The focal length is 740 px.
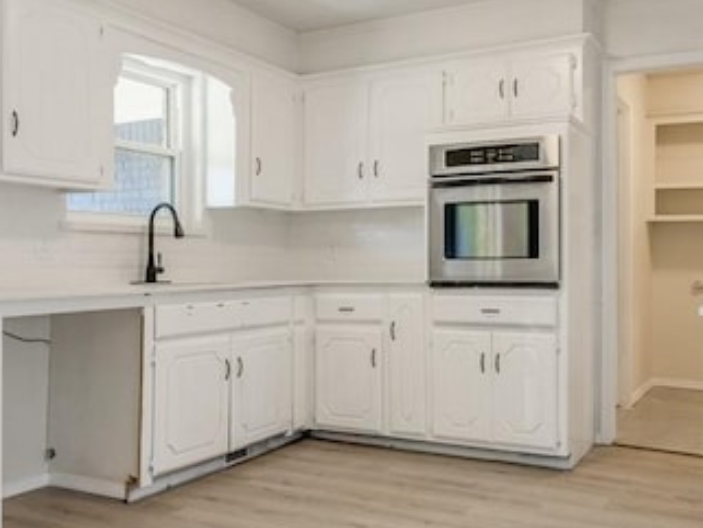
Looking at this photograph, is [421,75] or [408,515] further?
[421,75]

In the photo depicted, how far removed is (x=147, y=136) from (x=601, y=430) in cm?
316

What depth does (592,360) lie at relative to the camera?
14.0ft

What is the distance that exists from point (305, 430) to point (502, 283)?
156 cm

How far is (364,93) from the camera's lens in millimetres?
4641

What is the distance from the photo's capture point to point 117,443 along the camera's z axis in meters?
3.44

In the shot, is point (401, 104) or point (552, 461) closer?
point (552, 461)

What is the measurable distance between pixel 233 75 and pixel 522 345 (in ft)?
7.56

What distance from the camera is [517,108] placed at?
408 centimetres

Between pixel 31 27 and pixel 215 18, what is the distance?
1385 millimetres

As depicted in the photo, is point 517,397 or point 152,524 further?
point 517,397

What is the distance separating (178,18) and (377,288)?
187cm

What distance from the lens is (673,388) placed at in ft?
19.4

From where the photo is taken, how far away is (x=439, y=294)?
4.04m

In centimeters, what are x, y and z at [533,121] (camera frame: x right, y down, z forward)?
(99, -77, 388)

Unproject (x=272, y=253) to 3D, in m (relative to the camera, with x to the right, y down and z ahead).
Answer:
(-0.52, -0.08, 5.13)

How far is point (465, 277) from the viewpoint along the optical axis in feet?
13.1

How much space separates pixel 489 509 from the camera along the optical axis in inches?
125

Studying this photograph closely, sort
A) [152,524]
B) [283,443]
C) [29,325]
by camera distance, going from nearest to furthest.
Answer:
1. [152,524]
2. [29,325]
3. [283,443]

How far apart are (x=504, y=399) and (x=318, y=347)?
3.91 feet

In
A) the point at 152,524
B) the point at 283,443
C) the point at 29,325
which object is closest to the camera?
the point at 152,524

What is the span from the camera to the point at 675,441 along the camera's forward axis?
13.8 feet

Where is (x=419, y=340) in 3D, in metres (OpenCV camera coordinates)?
(0.39, 0.43, 4.13)
